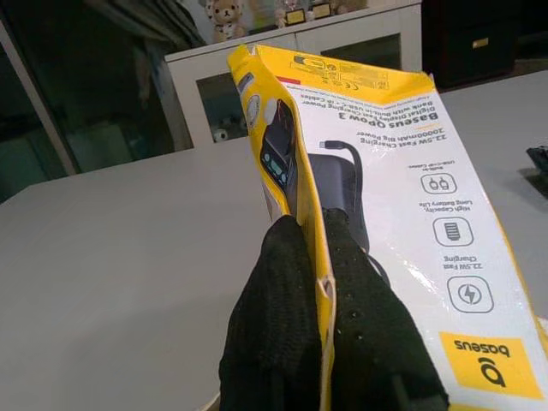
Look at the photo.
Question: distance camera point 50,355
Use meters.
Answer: 0.242 meters

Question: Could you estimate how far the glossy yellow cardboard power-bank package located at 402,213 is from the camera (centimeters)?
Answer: 13.1 centimeters

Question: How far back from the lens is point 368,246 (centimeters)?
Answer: 11.9 centimeters

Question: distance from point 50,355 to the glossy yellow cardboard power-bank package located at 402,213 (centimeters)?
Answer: 25.5 centimeters

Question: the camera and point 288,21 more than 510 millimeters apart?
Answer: Yes

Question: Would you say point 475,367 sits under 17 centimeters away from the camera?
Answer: Yes

